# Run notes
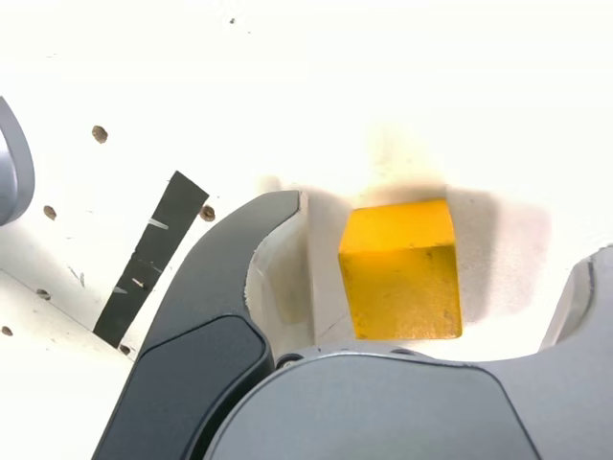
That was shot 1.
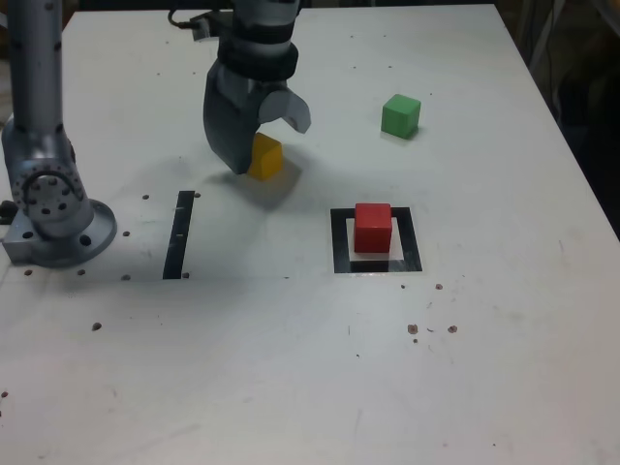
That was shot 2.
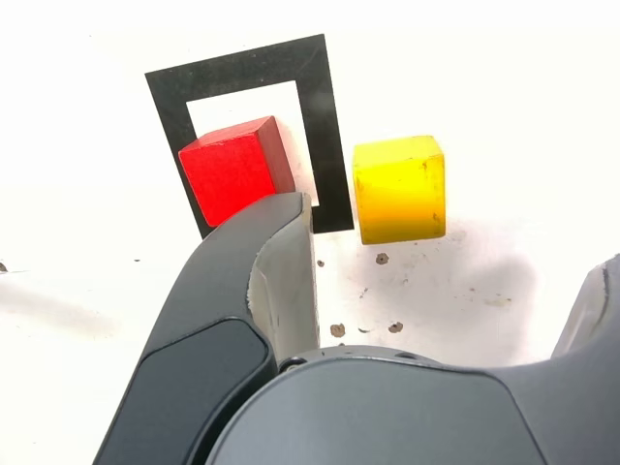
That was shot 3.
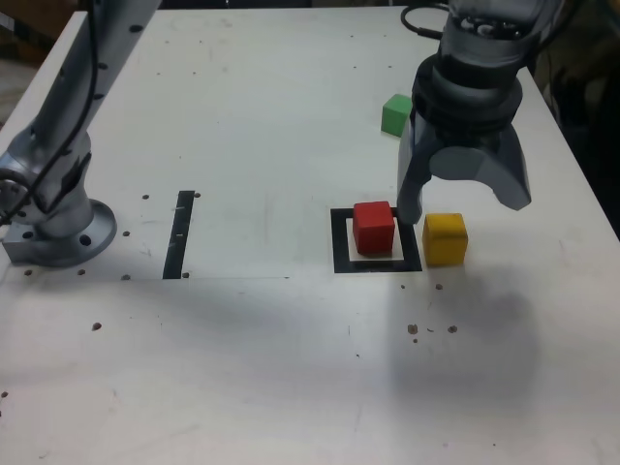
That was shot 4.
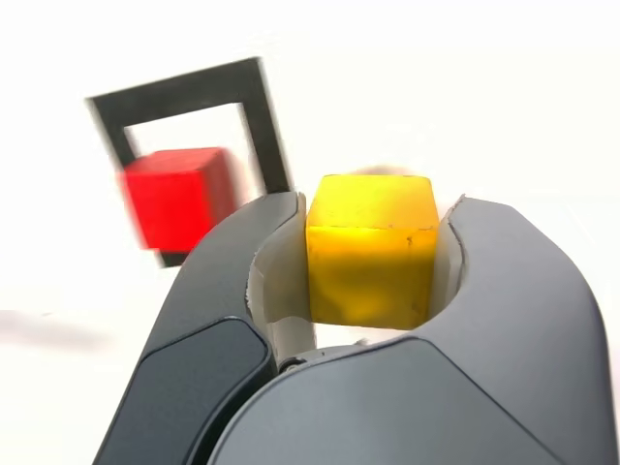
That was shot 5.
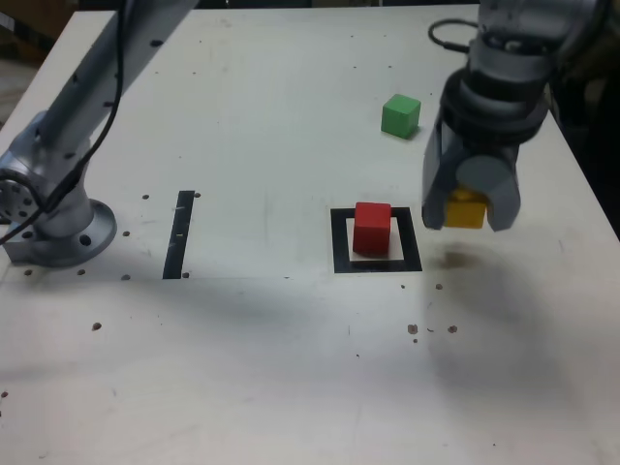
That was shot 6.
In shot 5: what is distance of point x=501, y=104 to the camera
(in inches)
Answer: 6.8 inches
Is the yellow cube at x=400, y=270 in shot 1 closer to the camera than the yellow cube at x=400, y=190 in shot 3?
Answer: yes
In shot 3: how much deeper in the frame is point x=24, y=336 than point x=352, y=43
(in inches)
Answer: 5.0 inches
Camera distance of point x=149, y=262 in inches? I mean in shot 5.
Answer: 9.4 inches
